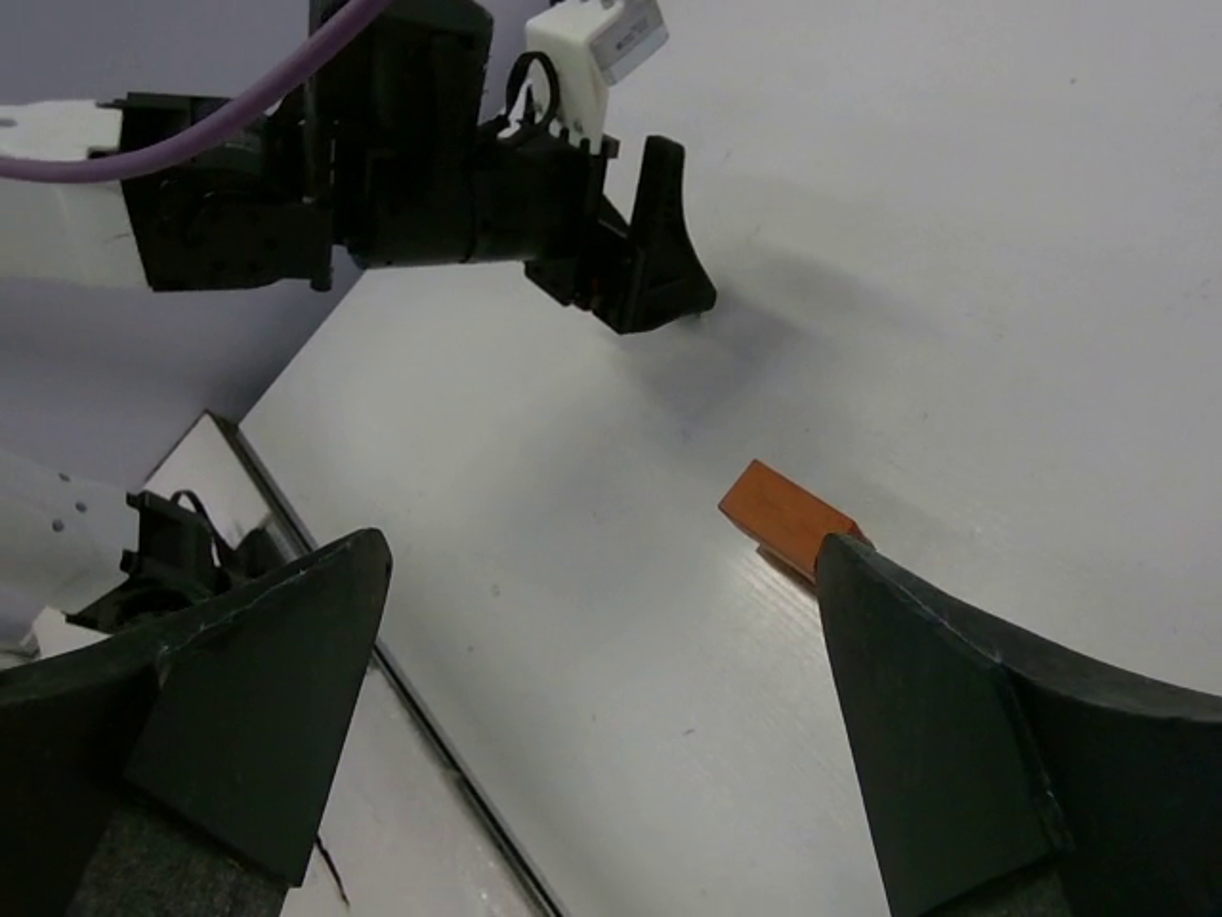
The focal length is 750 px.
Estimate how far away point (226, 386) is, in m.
0.758
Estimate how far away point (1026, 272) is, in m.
0.411
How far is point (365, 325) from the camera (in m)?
0.699
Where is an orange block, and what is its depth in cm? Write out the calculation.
Position in the image: (778, 514)
Edge pixels: (773, 554), (812, 495)
Apparent span = sqrt((812 - 773)^2 + (554 - 495)^2) = 71 px
Physical span: about 3.2 cm
Distance from the camera = focal length * physical span / apparent span = 750 * 3.2 / 71 = 33.8 cm
